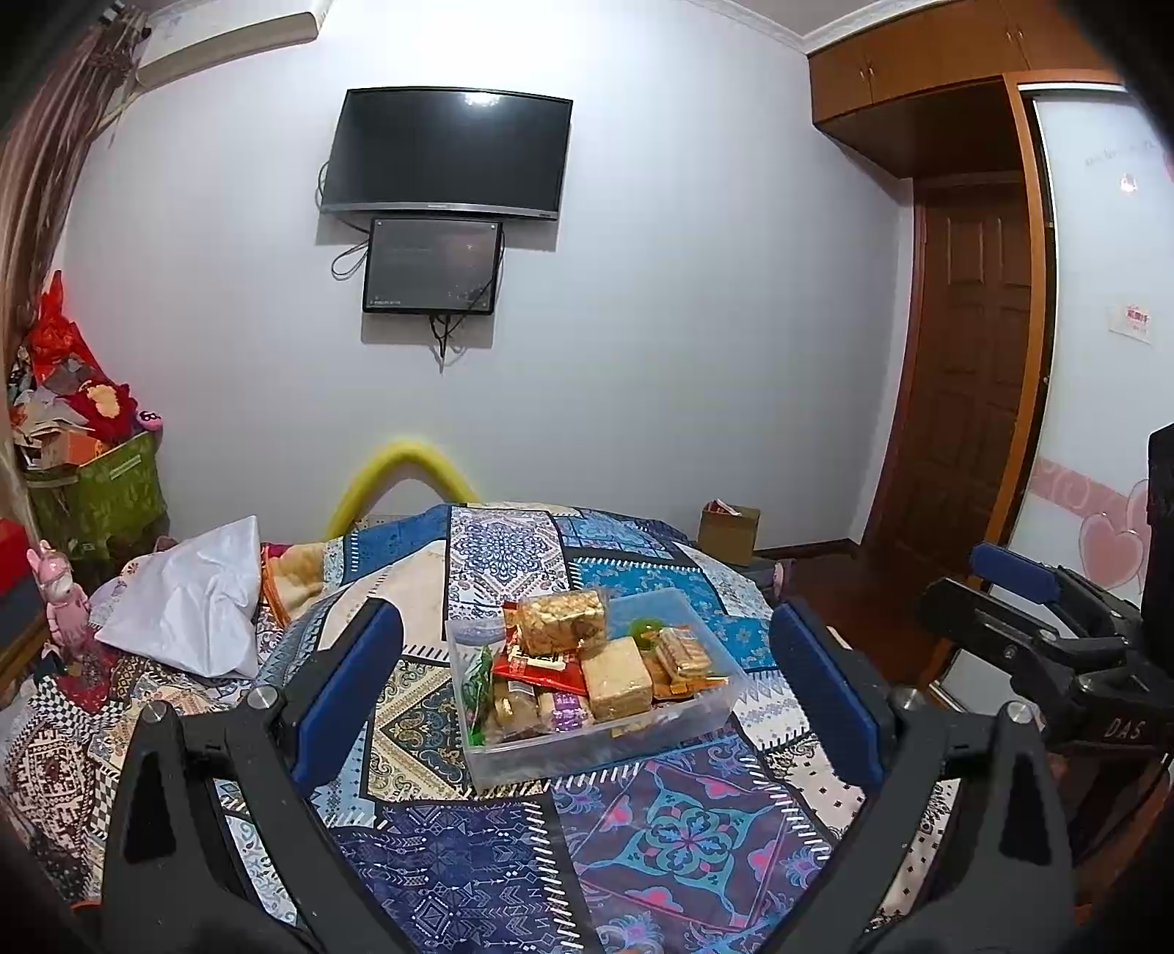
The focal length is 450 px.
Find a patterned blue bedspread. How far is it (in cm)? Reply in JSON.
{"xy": [660, 829], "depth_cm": 27.6}
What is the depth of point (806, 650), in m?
0.091
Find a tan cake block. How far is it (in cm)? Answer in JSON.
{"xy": [618, 676], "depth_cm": 36.5}
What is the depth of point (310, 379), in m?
1.190
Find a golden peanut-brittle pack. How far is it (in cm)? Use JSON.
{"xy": [560, 623], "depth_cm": 37.3}
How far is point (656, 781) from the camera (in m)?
0.328
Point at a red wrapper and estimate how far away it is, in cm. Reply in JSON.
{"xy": [539, 668], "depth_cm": 37.2}
